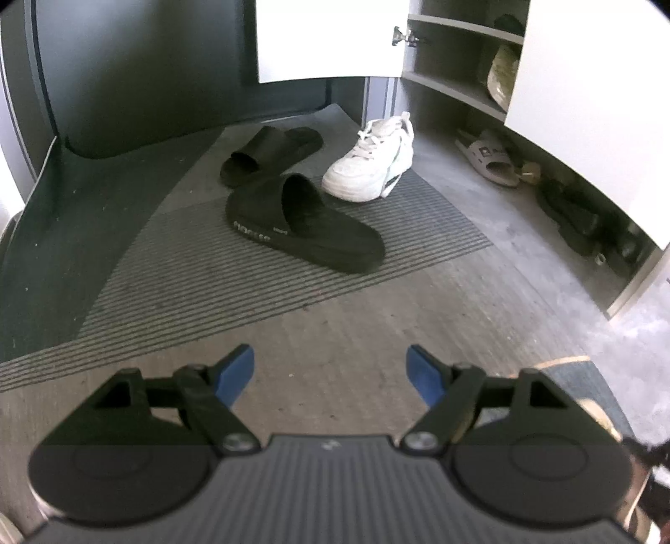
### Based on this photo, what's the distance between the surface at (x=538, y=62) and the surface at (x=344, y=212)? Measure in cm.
45.5

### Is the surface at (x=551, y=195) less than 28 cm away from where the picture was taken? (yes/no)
No

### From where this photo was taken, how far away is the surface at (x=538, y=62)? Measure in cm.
34.8

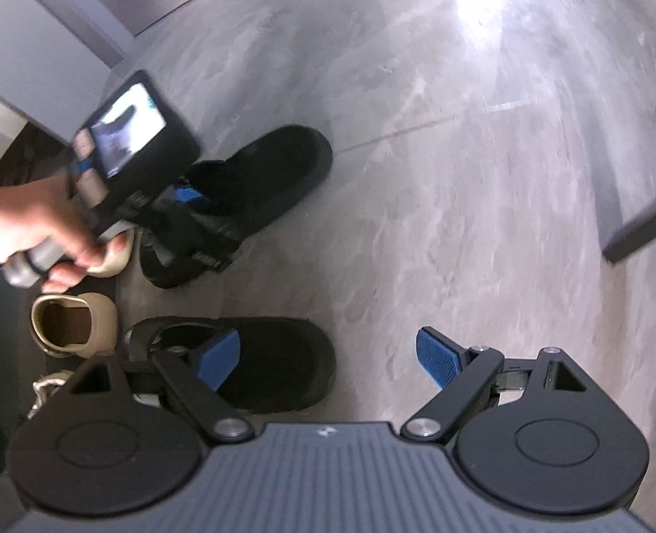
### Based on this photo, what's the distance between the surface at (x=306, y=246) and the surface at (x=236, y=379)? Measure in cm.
16.1

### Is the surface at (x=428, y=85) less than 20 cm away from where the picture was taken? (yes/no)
No

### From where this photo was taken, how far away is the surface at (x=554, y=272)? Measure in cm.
29.3

